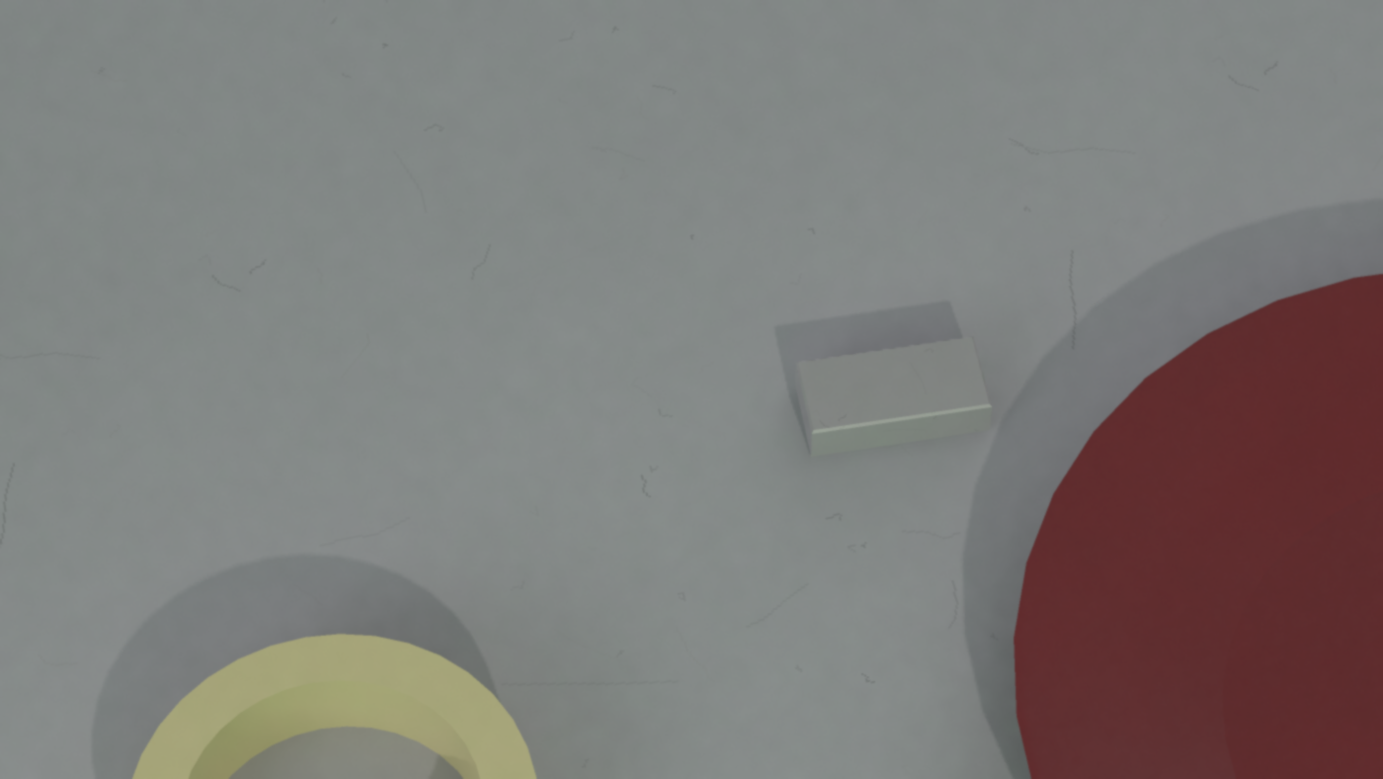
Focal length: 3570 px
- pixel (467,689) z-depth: 91 cm
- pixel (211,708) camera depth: 91 cm
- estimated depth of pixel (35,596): 95 cm
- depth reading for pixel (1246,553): 95 cm
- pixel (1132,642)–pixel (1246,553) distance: 5 cm
